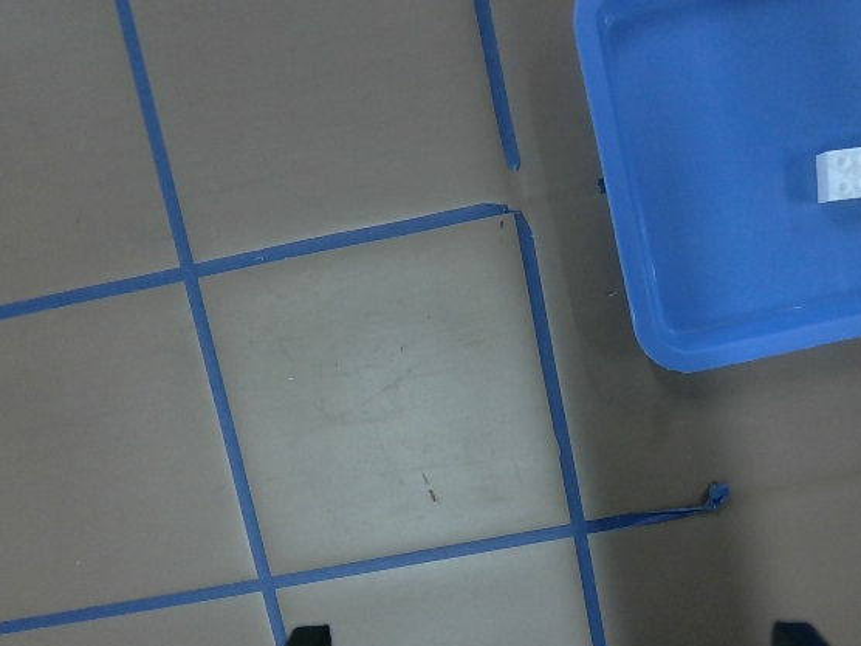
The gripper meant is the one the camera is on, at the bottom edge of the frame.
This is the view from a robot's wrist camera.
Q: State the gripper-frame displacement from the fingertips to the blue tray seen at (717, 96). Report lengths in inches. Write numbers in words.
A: five inches to the right, eight inches up and fourteen inches forward
